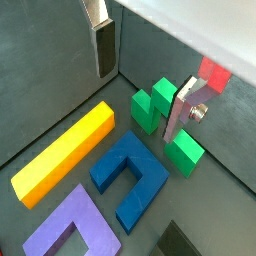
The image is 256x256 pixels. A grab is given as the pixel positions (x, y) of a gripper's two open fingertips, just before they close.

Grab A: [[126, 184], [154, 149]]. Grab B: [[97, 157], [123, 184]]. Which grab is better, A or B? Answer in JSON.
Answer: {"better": "B", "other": "blocked"}

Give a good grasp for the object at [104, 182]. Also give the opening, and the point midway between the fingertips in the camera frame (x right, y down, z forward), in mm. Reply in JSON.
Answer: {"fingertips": [[123, 182], [165, 209]], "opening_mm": 81, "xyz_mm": [34, 88, 276]}

